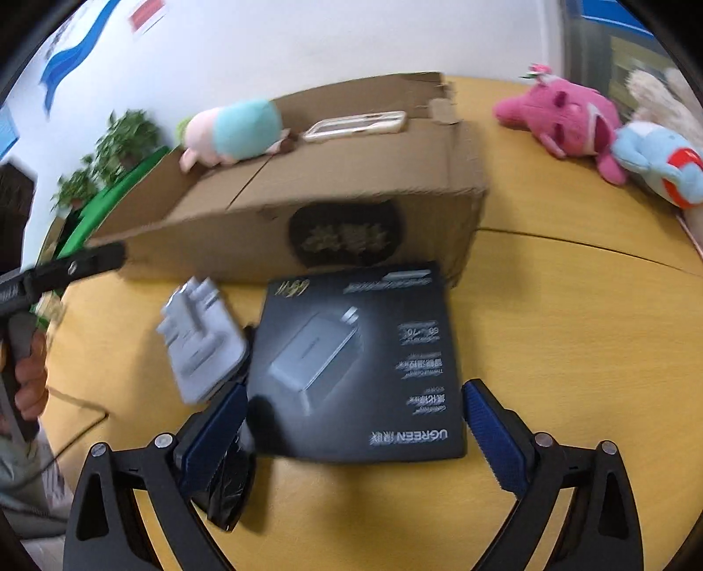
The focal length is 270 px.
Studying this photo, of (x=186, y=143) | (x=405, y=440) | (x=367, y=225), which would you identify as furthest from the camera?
(x=186, y=143)

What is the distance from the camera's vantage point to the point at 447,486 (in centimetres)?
11.2

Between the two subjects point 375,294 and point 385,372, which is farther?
point 375,294

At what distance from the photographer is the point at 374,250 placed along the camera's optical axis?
0.469 feet

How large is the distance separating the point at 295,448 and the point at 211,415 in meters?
0.040

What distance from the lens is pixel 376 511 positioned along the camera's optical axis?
0.369 ft

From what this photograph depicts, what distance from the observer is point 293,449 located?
0.337 ft

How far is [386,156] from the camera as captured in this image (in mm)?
278

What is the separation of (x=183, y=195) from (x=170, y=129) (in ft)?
3.420

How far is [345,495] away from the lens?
121 millimetres

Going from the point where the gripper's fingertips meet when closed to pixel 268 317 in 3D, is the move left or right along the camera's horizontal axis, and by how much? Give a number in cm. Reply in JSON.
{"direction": "left", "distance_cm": 4.6}

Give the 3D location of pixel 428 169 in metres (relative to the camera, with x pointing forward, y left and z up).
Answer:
(0.249, -0.080, 0.141)

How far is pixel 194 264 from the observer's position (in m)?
0.199

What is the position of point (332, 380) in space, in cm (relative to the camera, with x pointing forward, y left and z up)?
(11.5, 0.8, -3.3)

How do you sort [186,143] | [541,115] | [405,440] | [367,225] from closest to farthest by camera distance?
[405,440] < [367,225] < [541,115] < [186,143]

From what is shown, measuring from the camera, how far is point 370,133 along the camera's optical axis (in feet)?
1.053

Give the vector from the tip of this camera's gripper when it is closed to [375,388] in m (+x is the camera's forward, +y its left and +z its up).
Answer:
(-0.020, -0.009, 0.002)

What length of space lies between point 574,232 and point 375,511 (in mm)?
266

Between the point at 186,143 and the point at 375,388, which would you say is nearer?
the point at 375,388

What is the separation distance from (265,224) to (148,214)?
34.0cm

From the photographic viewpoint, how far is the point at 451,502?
10.6cm

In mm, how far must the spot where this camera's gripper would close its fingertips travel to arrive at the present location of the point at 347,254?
69

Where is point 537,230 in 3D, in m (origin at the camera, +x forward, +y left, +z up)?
(0.187, -0.160, 0.064)

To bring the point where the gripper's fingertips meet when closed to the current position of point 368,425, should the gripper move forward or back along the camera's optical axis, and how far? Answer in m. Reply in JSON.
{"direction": "back", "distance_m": 0.028}

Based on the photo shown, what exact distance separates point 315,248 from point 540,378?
156mm

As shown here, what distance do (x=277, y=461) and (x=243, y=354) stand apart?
72 millimetres
